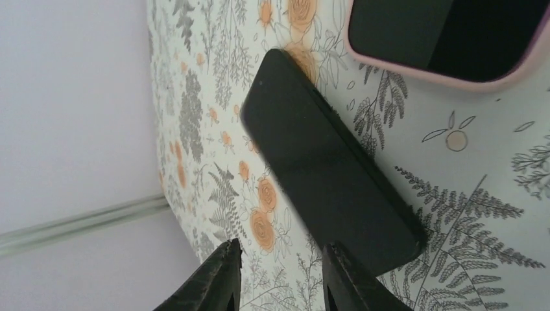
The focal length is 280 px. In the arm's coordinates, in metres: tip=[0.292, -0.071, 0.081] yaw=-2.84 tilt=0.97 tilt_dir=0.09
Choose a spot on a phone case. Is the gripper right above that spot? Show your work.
Phone case: pixel (537, 51)
Where the gripper would land: (396, 205)
Error right in the picture ≈ 0.040 m
Error up in the picture ≈ 0.064 m
Picture right, in the arm's axes = (cos(yaw), sin(yaw)) = (cos(-2.84), sin(-2.84)) = (-0.955, -0.297)
Picture up, in the arm's axes = (-sin(yaw), cos(yaw)) = (0.297, -0.955)
Move = error right × picture right + error up × picture up = 0.040 × (-0.955, -0.297) + 0.064 × (0.297, -0.955) = (-0.019, -0.073) m
Goal = tip + move = (0.292, -0.071) + (-0.019, -0.073) = (0.273, -0.144) m
Distance to move = √((-0.019)² + (-0.073)²) = 0.075 m
Lined up (within 0.02 m)? 0.075 ≥ 0.02, so no
